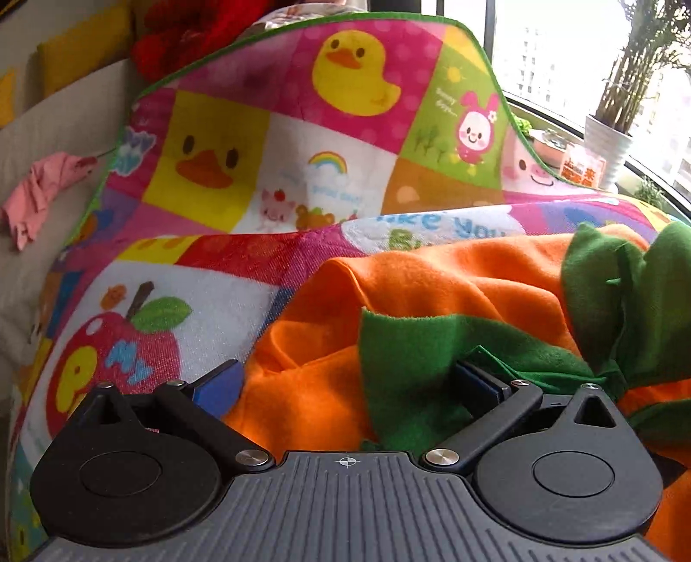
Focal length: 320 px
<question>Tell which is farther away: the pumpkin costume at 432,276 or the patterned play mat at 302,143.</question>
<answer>patterned play mat</answer>
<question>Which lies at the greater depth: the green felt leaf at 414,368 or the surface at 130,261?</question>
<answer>surface at 130,261</answer>
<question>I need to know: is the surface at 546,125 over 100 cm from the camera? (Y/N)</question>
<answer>Y</answer>
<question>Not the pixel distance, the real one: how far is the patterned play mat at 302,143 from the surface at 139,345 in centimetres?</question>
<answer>31.7</answer>
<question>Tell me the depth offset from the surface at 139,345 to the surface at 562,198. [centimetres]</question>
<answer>26.7</answer>
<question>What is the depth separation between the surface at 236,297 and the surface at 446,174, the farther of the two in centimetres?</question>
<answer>26.8</answer>
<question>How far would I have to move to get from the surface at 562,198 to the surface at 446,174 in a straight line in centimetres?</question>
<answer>21.1</answer>
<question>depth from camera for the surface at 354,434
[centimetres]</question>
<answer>12.0</answer>
